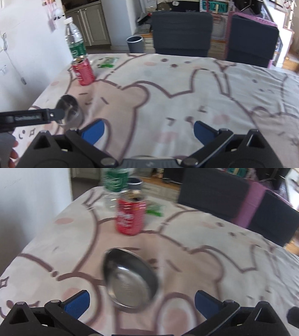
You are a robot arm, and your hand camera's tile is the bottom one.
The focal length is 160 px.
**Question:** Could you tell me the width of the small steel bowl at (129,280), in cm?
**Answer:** 9.5

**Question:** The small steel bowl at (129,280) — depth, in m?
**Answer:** 0.271

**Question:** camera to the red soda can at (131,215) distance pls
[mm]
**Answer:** 329

